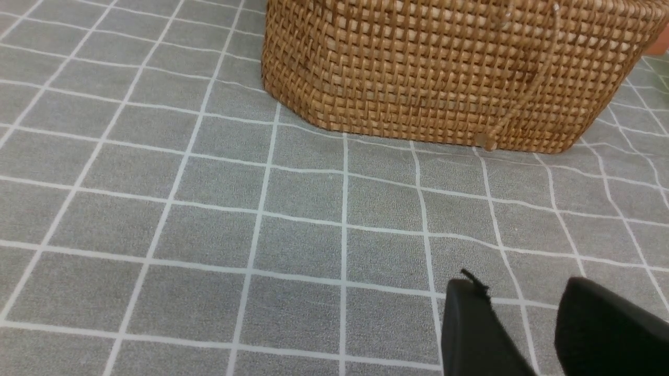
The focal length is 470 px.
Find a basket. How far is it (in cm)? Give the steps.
Position in the image: (443, 68)
Edge pixels: (261, 76), (626, 76)
Span in the image = 626 - 261 = 365 px
True span ≈ 25.1 cm
Depth = focal length * true span / span in the image = 470 * 25.1 / 365 = 32.3 cm
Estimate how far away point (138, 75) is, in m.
0.336
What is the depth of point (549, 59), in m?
0.291
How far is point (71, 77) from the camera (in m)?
0.321
